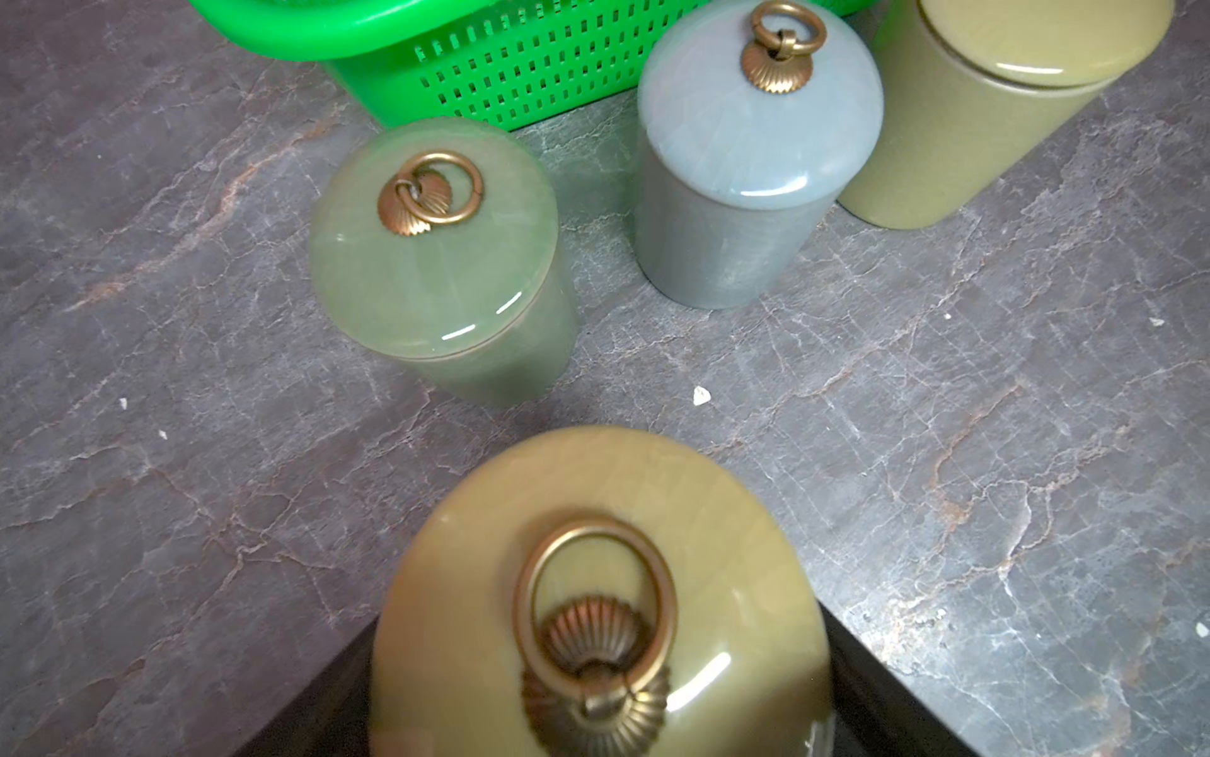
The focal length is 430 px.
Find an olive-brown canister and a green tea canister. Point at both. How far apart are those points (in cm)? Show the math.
Olive-brown canister: pixel (989, 69), depth ≈ 14.0 cm
Green tea canister: pixel (438, 272), depth ≈ 12.1 cm
Difference across the image ≈ 18.7 cm
Depth difference = 14.0 - 12.1 = 1.9 cm
Total distance = sqrt(difference across the image^2 + depth difference^2) = sqrt(18.7^2 + 1.9^2) = 18.8 cm
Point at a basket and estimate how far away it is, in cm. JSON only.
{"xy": [506, 64], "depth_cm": 18.9}
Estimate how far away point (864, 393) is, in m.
0.200
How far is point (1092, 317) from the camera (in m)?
0.203
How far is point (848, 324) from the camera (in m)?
0.208
